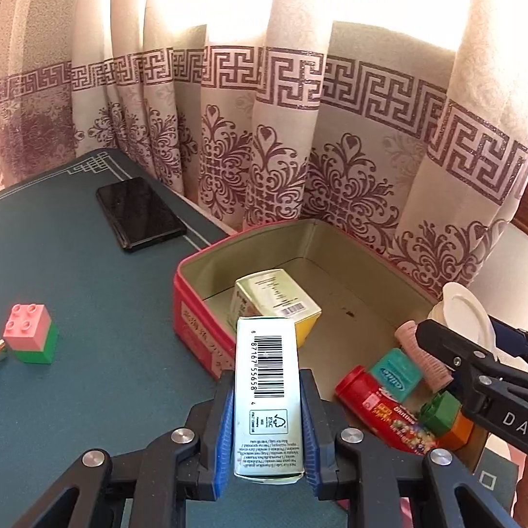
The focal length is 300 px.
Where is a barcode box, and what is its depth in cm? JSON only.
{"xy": [266, 406], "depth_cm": 9.9}
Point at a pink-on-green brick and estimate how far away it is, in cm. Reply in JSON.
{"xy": [27, 327], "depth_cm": 16.7}
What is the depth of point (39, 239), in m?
0.29
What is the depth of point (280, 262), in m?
0.32
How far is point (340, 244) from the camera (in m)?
0.30
